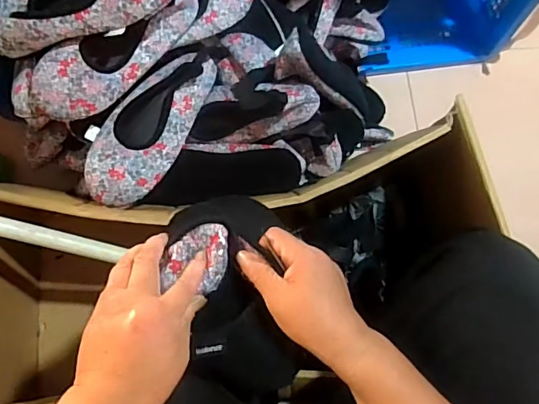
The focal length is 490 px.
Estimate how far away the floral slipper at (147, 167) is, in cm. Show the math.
Edges: (192, 54), (102, 204)
Actual size across the line of sight: about 24.5 cm
Size in pixels = sqrt((192 - 102)^2 + (204 - 54)^2) = 175 px
Depth = focal length * actual size / size in pixels = 490 * 24.5 / 175 = 68.6 cm
